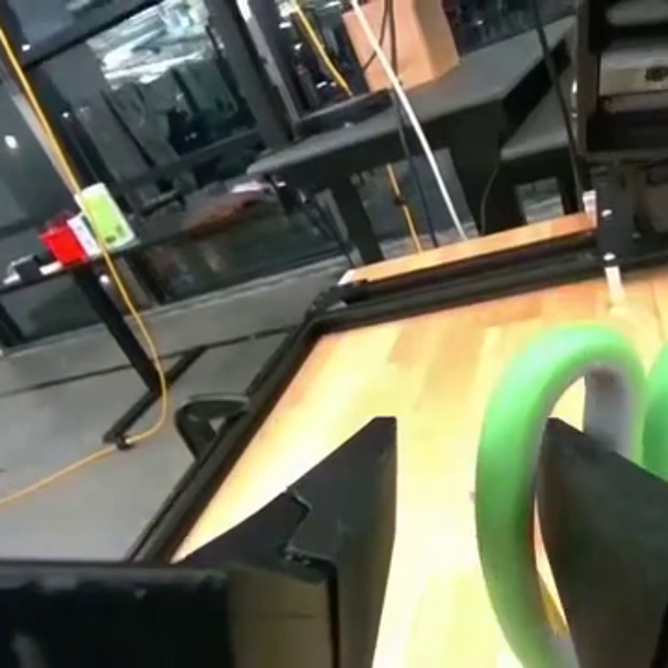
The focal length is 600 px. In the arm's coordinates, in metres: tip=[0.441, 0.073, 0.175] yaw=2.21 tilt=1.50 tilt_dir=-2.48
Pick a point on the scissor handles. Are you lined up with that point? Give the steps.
Scissor handles: at (629, 436)
Going straight down, the gripper lands: below the image
Error right in the image ≈ 0.027 m
Error up in the image ≈ -0.007 m (measured parallel to the ground, though from here the point appears above the landing spot)
Image right, in the arm's axes = (cos(yaw), sin(yaw)) = (cos(2.21), sin(2.21)) = (-0.597, 0.803)
Image up, in the arm's axes = (-sin(yaw), cos(yaw)) = (-0.803, -0.597)
Move = error right × image right + error up × image up = 0.027 × (-0.597, 0.803) + (-0.007) × (-0.803, -0.597) = (-0.010, 0.026) m
New position = tip + move = (0.441, 0.073) + (-0.010, 0.026) = (0.431, 0.099) m
Length of the move = √((-0.010)² + 0.026²) = 0.028 m
Lined up (within 0.02 m)? 0.028 ≥ 0.02, so no
